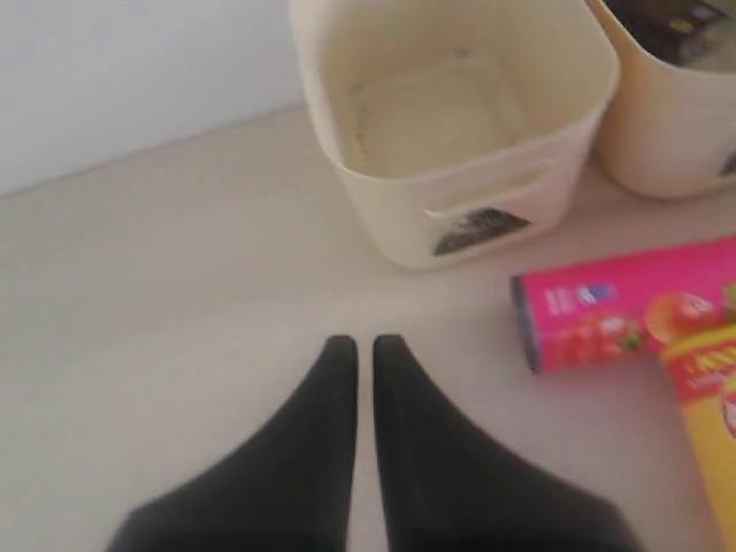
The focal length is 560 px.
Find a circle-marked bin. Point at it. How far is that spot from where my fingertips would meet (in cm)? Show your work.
Where the fingertips would meet: pixel (373, 401), depth ≈ 12.0 cm
Circle-marked bin: pixel (455, 109), depth ≈ 53.6 cm
Ahead = object depth - fingertip depth = 53.6 - 12.0 = 41.6 cm
Right of the fingertips ≈ 8.4 cm
Down from the fingertips ≈ -16.5 cm
Distance = √(ahead² + right² + down²) = √(41.6² + 8.4² + (-16.5)²) = 45.5 cm
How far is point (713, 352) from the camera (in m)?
0.320
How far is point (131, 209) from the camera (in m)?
0.566
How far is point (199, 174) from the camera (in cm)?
57.2
